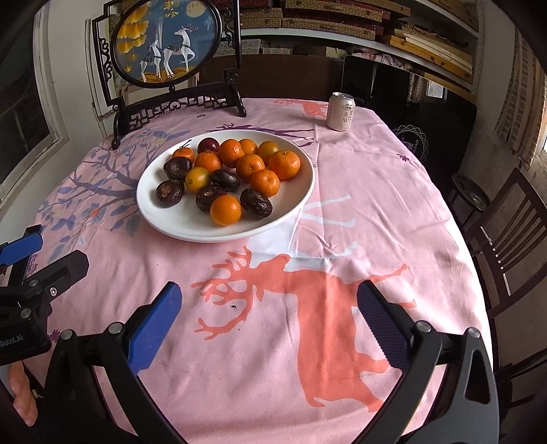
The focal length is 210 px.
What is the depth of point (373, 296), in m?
0.092
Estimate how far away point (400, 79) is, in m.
0.782
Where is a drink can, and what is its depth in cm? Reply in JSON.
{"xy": [341, 103], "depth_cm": 40.9}
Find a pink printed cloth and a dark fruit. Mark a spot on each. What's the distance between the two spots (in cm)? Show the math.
Pink printed cloth: pixel (268, 353), depth ≈ 15.9 cm
Dark fruit: pixel (253, 201), depth ≈ 23.9 cm
Gap across the image ≈ 14.0 cm
Depth gap = 23.9 - 15.9 = 8.0 cm
Total distance = sqrt(gap across the image^2 + depth gap^2) = sqrt(14.0^2 + 8.0^2) = 16.1 cm
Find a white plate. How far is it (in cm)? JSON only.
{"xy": [183, 221], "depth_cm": 25.1}
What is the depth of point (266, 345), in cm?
16.4
